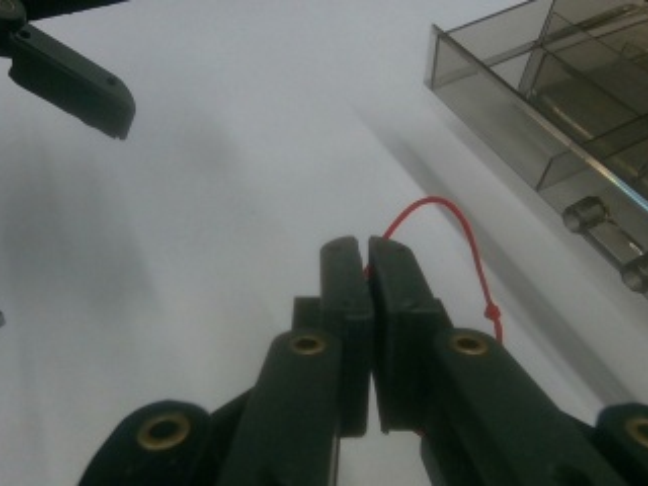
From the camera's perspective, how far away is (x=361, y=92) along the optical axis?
0.874ft

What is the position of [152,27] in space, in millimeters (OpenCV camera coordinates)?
(-121, -153, 309)

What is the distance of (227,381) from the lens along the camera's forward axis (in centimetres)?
16.6

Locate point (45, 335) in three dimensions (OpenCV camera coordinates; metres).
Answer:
(-0.113, 0.037, 0.177)

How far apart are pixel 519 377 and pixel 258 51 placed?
0.28 metres

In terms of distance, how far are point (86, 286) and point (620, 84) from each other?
0.835 feet

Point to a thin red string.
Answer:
[474, 244]

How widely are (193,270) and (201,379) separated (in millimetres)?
50

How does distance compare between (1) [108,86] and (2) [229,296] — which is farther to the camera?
(2) [229,296]

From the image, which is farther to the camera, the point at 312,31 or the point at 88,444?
the point at 312,31

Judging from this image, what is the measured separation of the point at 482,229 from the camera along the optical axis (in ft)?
0.68

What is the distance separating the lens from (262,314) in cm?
18.2

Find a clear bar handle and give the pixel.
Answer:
(618, 248)

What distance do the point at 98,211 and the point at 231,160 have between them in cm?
7.1

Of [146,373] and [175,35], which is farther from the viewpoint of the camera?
[175,35]

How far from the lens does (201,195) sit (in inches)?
8.65

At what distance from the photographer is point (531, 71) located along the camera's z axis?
0.23 metres

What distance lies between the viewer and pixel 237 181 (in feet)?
0.74

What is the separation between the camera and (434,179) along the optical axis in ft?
0.74
